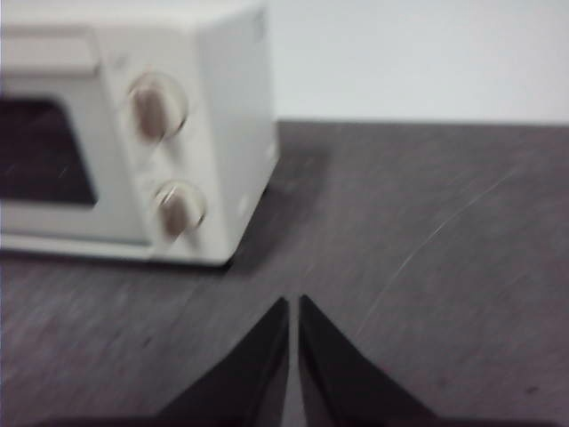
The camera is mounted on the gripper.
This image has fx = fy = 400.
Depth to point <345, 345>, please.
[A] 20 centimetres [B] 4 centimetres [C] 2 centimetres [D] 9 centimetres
[D] 9 centimetres
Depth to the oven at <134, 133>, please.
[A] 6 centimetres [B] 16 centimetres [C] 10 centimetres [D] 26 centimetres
[D] 26 centimetres
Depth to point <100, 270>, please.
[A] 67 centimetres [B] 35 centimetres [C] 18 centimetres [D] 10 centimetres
[B] 35 centimetres
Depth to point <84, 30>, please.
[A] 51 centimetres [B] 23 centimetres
[B] 23 centimetres
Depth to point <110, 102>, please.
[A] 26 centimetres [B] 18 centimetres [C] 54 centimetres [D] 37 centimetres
[A] 26 centimetres
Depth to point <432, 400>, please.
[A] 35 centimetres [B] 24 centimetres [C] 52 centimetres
[B] 24 centimetres
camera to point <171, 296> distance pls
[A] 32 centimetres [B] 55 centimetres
[A] 32 centimetres
